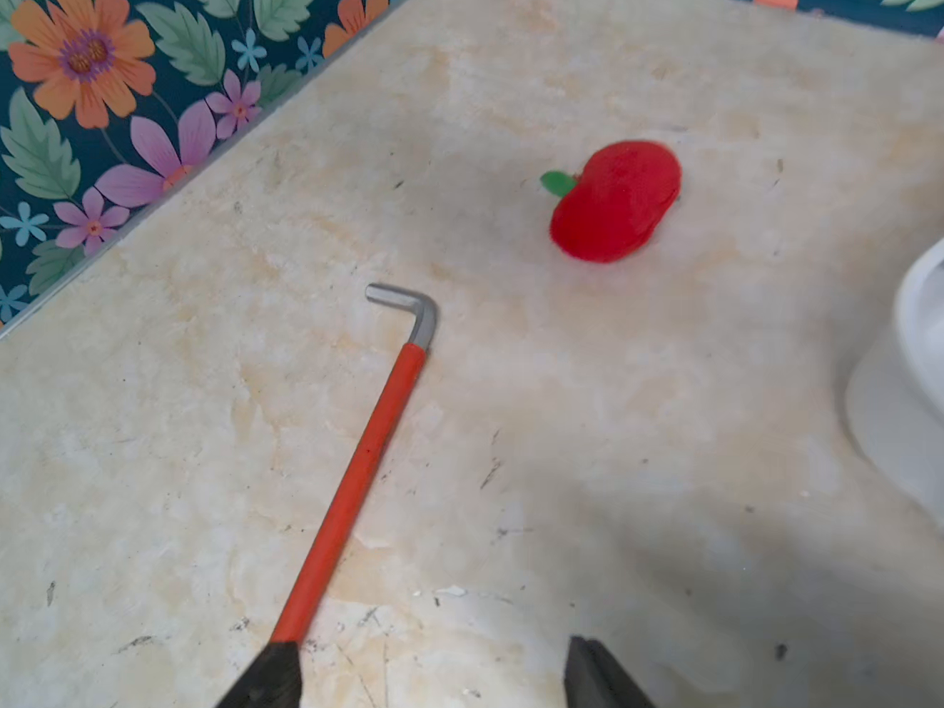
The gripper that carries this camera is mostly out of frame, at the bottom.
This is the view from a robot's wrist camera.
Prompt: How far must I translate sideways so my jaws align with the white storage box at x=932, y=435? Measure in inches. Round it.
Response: 7 inches to the right or so.

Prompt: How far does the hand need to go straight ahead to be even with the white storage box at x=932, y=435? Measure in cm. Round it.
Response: Looks like 8 centimeters.

